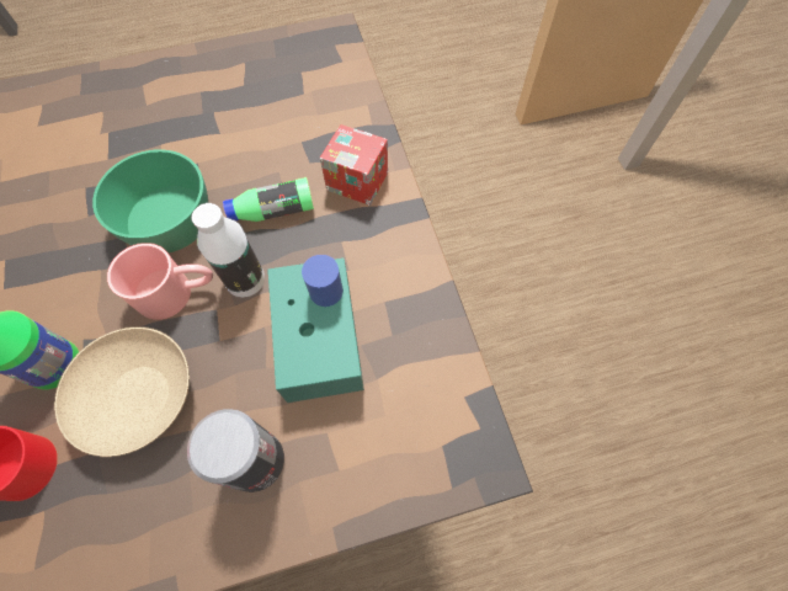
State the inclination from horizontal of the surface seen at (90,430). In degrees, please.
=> ~41 deg
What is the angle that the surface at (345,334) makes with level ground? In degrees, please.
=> ~0 deg
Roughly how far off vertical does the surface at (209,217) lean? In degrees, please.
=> ~89 deg
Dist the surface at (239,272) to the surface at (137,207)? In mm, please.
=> ~236 mm
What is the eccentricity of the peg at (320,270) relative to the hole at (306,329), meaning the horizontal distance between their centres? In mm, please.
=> ~52 mm
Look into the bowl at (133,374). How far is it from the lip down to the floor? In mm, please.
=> ~37 mm
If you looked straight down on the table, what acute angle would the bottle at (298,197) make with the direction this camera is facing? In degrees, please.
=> ~76 deg
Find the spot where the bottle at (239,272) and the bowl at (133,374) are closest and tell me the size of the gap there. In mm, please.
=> ~91 mm
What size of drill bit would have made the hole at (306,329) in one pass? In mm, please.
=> ~18 mm
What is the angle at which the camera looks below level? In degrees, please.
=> ~65 deg
